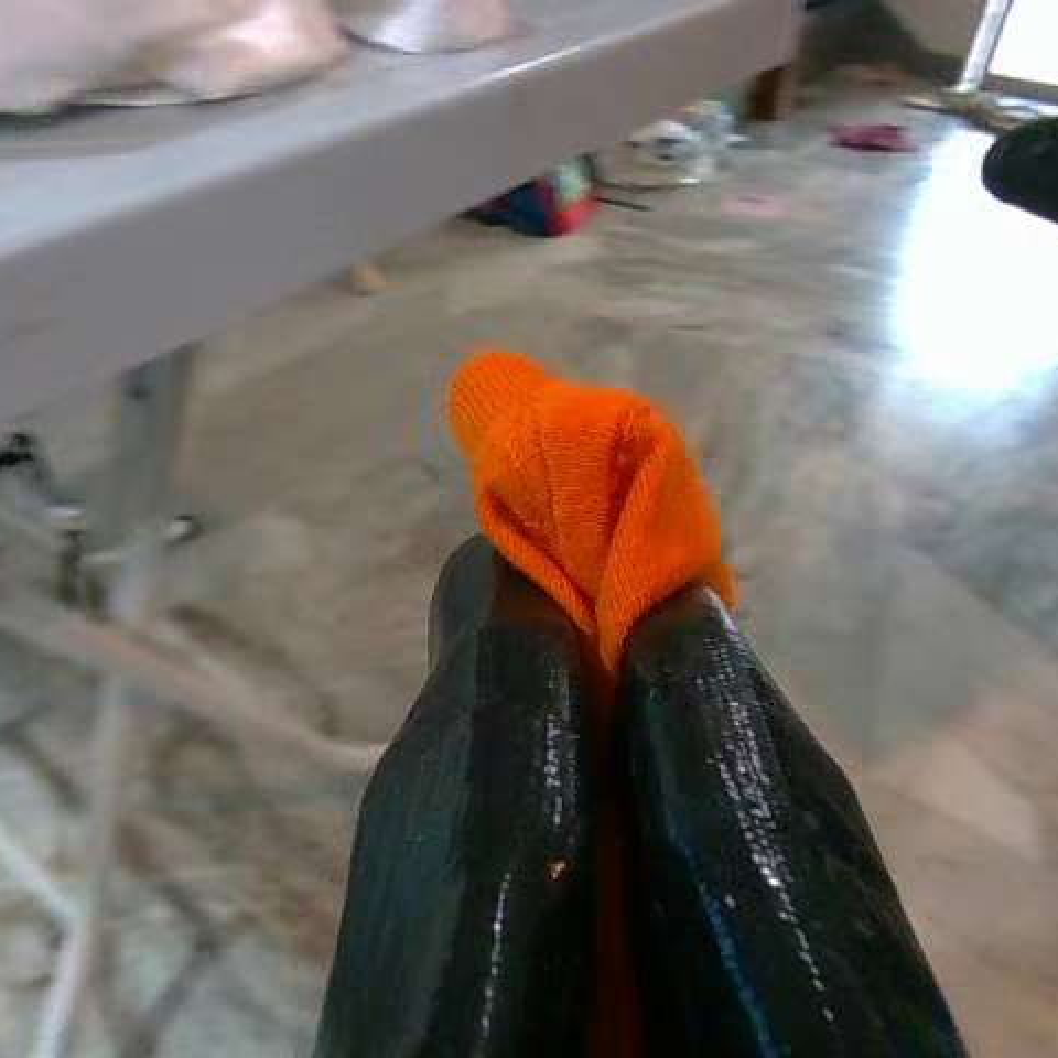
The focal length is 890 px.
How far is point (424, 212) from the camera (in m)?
0.31
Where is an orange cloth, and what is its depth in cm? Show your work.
Position in the image: (589, 486)
Opposite edges: (494, 544), (677, 436)
Span in pixels = sqrt((677 - 494)^2 + (544 - 436)^2) = 212 px
Real span ≈ 1.9 cm
Depth = focal length * real span / span in pixels = 890 * 1.9 / 212 = 8.0 cm
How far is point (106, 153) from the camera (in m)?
0.25
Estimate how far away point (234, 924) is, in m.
0.82
